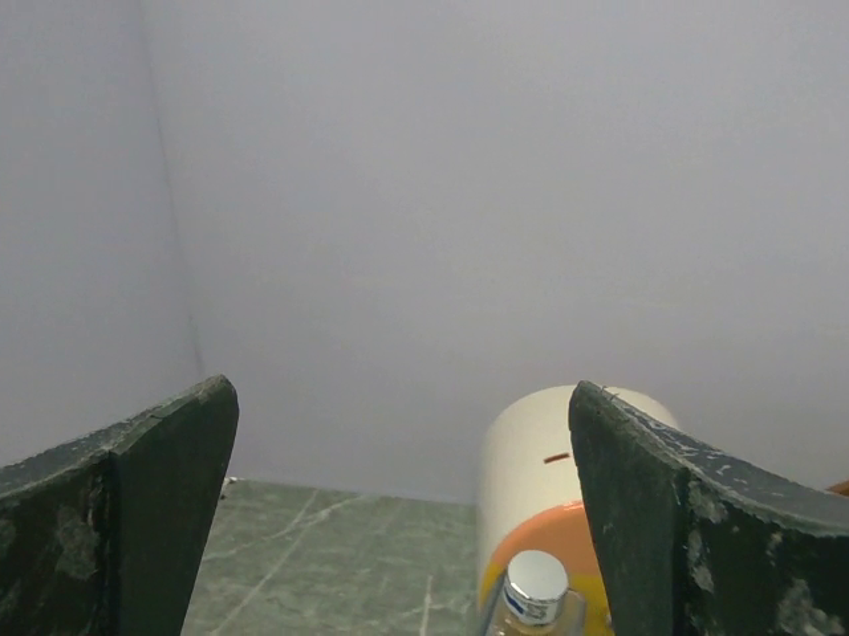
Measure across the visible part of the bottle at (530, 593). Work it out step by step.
True span ≈ 3.5 cm
Edges: (500, 592), (565, 595)
Span in pixels = √((565 - 500)² + (595 - 592)²) = 65 px
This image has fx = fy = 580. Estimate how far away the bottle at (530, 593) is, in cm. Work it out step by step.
Depth = focal length · true span / span in pixels = 580 · 3.5 / 65 = 31.2 cm
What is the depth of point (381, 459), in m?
0.740
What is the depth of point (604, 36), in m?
0.502
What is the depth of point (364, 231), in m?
0.605
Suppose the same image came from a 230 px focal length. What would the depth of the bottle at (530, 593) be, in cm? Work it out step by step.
Depth = focal length · true span / span in pixels = 230 · 3.5 / 65 = 12.4 cm
